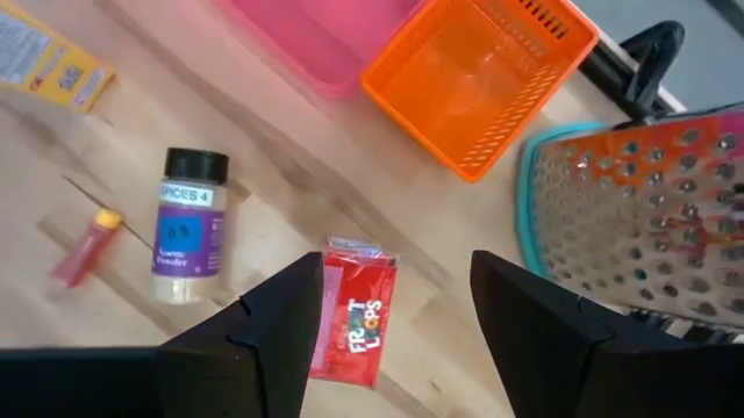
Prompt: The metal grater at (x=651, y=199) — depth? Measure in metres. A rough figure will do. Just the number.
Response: 0.21

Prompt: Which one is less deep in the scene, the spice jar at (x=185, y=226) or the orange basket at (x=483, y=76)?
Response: spice jar

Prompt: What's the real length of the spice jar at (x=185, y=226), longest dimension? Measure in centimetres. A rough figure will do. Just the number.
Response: 11

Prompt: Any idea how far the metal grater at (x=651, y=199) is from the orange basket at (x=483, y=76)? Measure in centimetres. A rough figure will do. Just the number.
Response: 17

